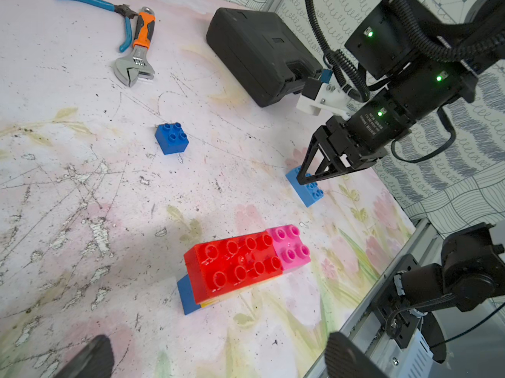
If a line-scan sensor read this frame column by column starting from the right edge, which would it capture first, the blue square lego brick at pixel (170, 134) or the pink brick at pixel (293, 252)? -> the pink brick
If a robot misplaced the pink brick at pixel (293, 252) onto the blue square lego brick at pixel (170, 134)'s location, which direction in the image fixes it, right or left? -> right
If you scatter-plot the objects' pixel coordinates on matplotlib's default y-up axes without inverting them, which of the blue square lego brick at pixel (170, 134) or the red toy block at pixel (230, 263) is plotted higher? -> the red toy block
